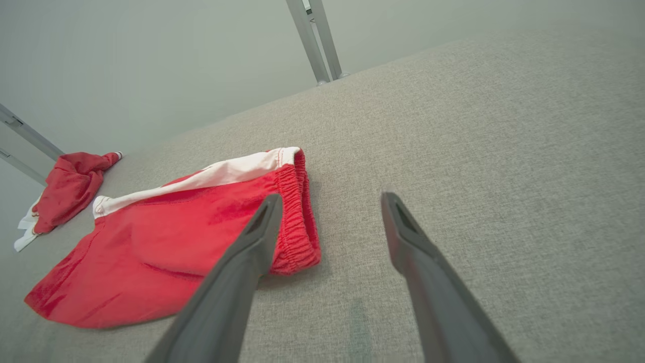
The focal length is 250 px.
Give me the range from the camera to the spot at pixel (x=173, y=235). 23.7 cm
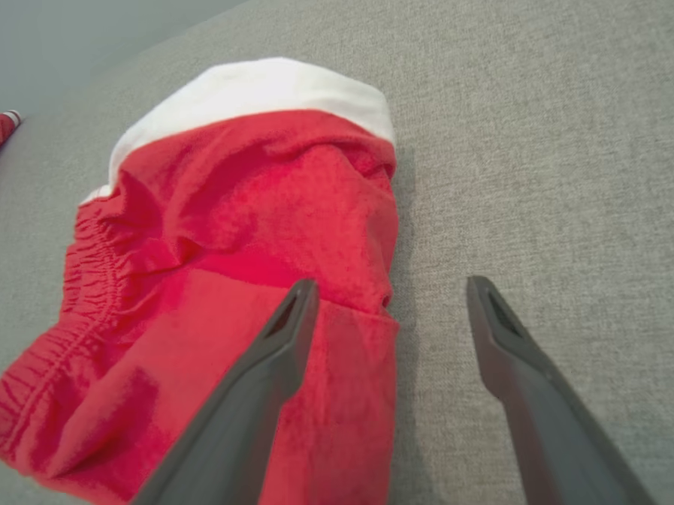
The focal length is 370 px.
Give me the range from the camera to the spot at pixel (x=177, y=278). 16.8 cm
